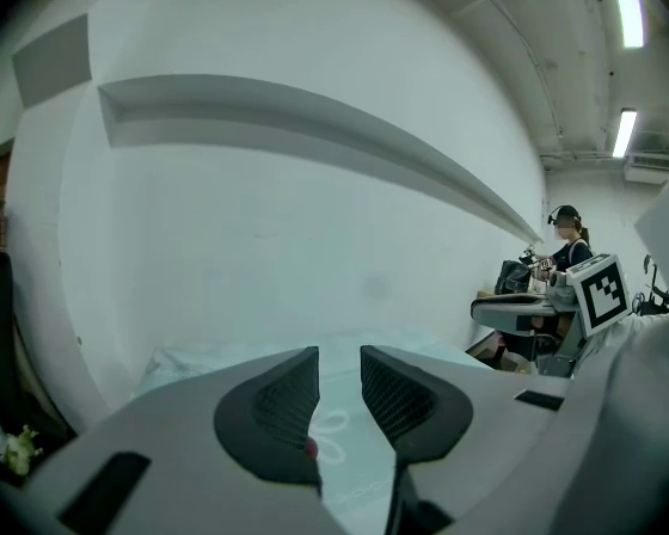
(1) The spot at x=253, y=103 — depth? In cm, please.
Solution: It's about 41.8 cm away.
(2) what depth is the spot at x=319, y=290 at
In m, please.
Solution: 0.699 m from the camera.
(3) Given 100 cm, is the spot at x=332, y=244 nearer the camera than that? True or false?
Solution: True.
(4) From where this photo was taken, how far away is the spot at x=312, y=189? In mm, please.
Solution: About 609 mm from the camera.
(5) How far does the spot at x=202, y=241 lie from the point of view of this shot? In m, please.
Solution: Roughly 0.497 m from the viewpoint.
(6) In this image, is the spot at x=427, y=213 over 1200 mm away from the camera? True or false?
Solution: False.
